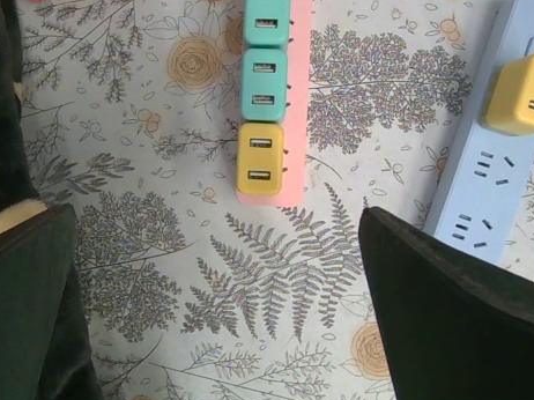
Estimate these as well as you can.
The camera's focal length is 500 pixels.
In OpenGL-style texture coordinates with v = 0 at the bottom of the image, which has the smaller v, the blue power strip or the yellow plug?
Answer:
the blue power strip
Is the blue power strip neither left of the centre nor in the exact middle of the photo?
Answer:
yes
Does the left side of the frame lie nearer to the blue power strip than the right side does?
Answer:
no
